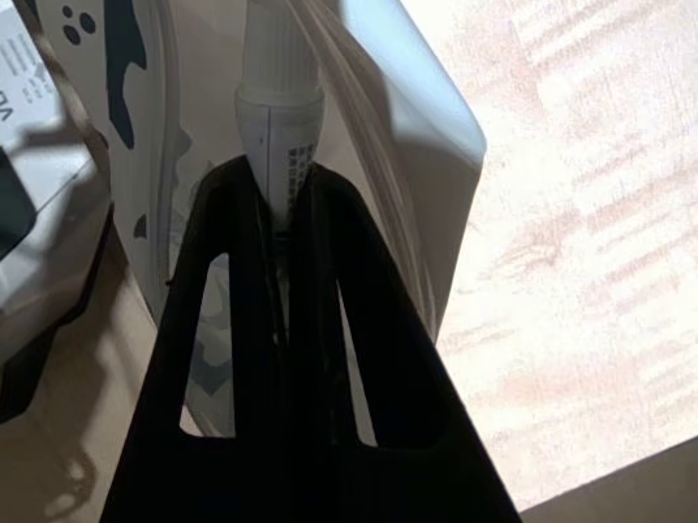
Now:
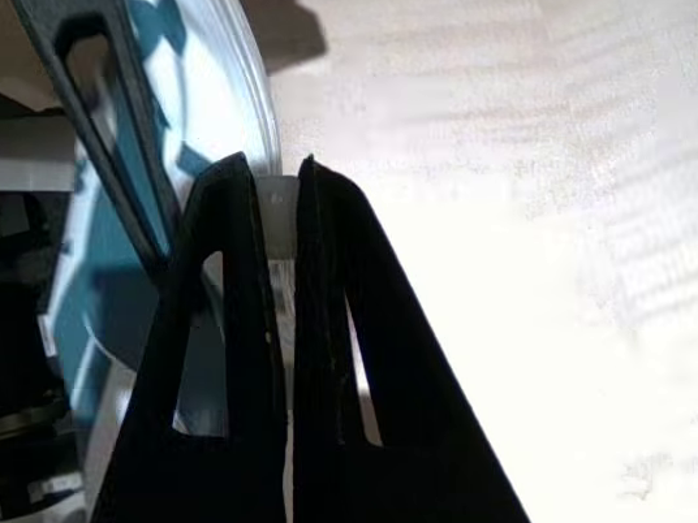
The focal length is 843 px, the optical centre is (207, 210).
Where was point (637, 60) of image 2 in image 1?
out of view
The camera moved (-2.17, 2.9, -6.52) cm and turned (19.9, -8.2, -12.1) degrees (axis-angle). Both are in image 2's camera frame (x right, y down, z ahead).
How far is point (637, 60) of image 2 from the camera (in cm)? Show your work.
Same point in image 1: out of view, so can't triangulate
Depth ≈ 30.5 cm
